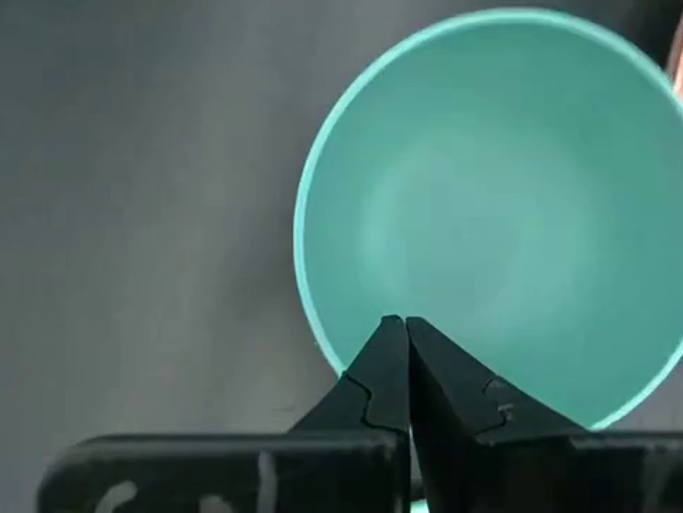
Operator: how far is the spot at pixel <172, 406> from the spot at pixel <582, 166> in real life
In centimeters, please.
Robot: roughly 21.4 cm
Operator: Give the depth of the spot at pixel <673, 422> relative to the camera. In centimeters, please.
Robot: Its depth is about 23.0 cm.
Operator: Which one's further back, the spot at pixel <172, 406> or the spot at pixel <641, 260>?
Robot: The spot at pixel <172, 406>.
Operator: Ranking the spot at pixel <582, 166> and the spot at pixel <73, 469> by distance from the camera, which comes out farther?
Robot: The spot at pixel <582, 166>.
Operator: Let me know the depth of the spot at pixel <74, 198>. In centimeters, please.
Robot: Depth: 21.4 cm.
